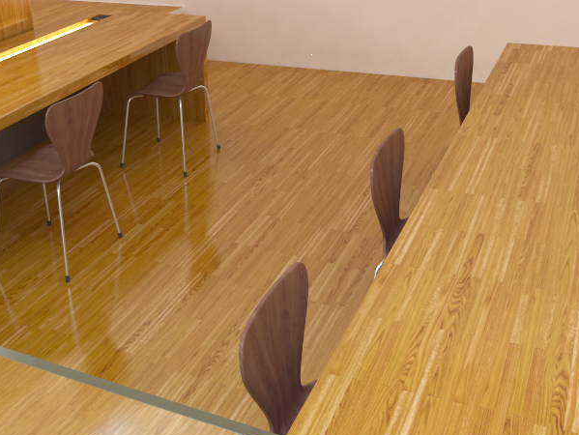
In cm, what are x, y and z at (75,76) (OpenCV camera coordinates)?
(-93, -61, 366)

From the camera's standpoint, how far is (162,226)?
12.1 ft

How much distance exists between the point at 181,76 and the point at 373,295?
271 centimetres

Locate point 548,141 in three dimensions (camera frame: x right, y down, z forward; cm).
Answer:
(85, -25, 291)

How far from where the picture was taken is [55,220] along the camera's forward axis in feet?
12.3

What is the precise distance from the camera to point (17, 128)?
14.6 ft

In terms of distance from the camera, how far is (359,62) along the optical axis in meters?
5.88

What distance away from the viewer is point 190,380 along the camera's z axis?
269cm

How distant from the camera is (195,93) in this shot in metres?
4.92

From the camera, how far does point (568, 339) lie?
1.83 metres

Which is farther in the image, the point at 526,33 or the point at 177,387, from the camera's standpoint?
the point at 526,33

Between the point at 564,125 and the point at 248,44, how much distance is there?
3.40 metres

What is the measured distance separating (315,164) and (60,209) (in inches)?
61.6

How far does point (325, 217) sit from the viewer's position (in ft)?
12.5

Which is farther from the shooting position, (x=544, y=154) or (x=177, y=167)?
(x=177, y=167)

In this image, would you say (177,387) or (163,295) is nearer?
(177,387)

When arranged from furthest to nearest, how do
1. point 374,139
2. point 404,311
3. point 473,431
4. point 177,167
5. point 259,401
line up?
point 374,139
point 177,167
point 404,311
point 259,401
point 473,431

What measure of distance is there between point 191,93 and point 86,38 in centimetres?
80

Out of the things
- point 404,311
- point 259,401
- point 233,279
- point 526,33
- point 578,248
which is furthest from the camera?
point 526,33

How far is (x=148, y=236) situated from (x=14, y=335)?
86 centimetres

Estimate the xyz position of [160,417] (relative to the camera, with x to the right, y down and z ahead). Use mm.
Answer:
(-203, 316, 1340)

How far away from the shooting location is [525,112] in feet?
10.4

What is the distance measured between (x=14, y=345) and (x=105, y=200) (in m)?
1.22
